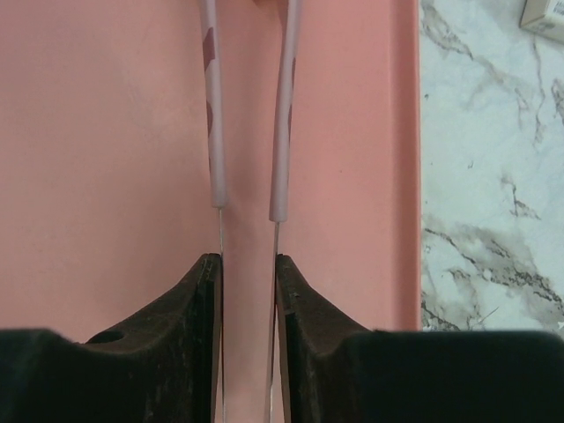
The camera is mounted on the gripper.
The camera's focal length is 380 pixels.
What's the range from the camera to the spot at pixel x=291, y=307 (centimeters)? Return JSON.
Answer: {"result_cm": 9.1}
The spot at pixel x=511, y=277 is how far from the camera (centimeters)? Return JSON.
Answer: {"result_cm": 21.8}
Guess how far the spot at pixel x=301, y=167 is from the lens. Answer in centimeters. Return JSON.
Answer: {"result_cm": 18.4}
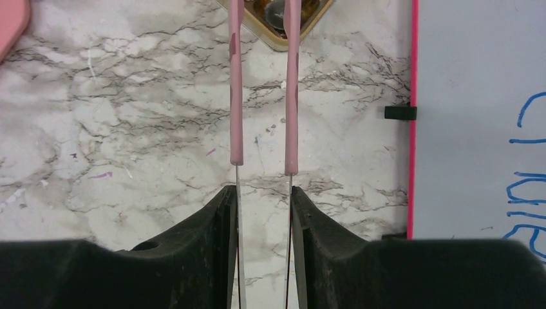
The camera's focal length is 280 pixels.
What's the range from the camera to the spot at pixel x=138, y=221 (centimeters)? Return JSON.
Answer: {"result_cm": 31.5}
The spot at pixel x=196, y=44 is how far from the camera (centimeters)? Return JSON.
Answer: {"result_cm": 27.7}
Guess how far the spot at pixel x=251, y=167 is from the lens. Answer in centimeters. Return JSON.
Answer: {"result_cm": 30.8}
